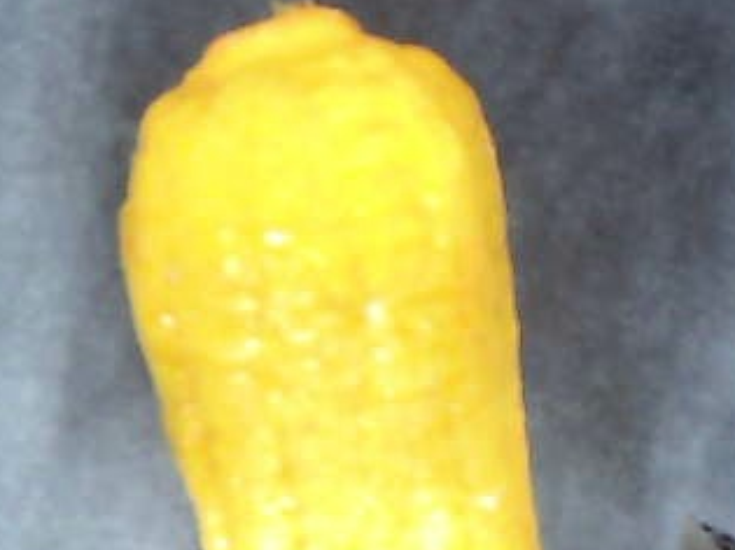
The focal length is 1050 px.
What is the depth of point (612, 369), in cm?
14.5
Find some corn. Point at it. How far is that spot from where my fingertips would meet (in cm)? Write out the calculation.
Where the fingertips would meet: at (337, 546), depth ~ 13.4 cm
Corn: at (355, 488), depth ~ 10.9 cm
Ahead = object depth - fingertip depth = 10.9 - 13.4 = -2.5 cm
Right of the fingertips ~ 0.2 cm
Down from the fingertips ~ -1.1 cm
Distance = sqrt(ahead**2 + right**2 + down**2) = sqrt((-2.5)**2 + 0.2**2 + (-1.1)**2) = 2.7 cm
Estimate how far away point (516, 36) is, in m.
0.14
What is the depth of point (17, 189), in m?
0.14
